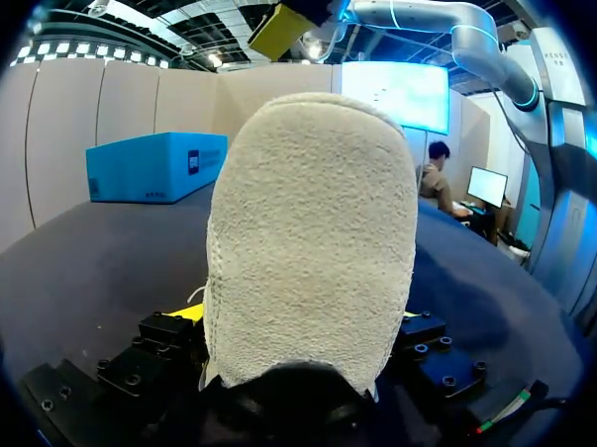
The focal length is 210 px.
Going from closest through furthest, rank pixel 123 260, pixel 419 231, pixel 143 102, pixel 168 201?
pixel 123 260, pixel 419 231, pixel 168 201, pixel 143 102

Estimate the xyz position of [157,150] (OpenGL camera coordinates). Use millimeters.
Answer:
(-263, 138, -312)

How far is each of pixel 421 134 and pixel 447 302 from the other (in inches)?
77.28

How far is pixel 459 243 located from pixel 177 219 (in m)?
0.471

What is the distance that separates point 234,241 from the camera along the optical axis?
0.053 m

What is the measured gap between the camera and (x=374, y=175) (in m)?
0.053

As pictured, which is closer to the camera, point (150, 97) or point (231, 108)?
point (150, 97)

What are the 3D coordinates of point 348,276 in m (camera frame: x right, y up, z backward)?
(0.013, -0.014, -0.053)

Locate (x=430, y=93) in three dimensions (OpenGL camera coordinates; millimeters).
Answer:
(1137, 1114, -1273)

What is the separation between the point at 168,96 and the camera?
5.714 feet

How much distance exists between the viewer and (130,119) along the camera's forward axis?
1.427m

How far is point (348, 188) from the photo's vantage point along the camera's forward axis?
53 mm

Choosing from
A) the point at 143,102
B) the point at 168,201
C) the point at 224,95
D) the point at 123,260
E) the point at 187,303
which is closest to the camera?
the point at 187,303

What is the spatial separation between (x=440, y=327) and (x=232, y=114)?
2733 millimetres

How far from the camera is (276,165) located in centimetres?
5.3

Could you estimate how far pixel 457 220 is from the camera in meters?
1.563

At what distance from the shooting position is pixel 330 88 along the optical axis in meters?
1.916

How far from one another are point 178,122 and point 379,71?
2.241 meters

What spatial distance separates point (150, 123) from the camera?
1.694 meters

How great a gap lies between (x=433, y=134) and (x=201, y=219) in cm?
205.1

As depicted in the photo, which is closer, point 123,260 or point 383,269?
point 383,269

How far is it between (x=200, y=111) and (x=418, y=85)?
242.3 cm

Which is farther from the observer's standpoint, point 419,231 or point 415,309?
point 419,231
